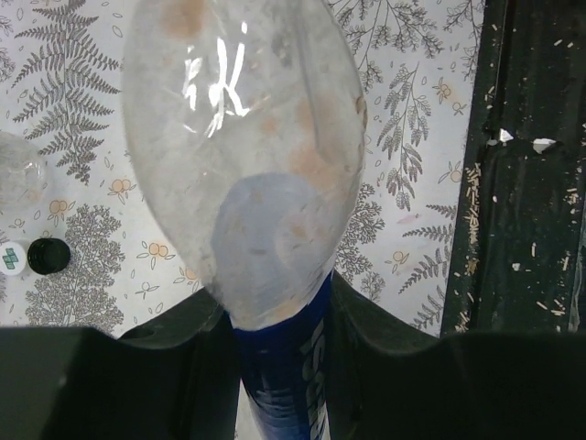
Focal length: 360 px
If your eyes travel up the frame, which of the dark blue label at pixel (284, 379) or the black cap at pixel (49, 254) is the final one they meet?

The black cap.

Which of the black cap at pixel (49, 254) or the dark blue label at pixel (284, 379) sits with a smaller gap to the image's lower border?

The dark blue label.

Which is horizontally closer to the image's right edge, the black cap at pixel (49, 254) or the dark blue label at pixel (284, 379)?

The dark blue label.

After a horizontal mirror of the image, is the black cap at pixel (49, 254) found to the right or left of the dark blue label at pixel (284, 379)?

Right.

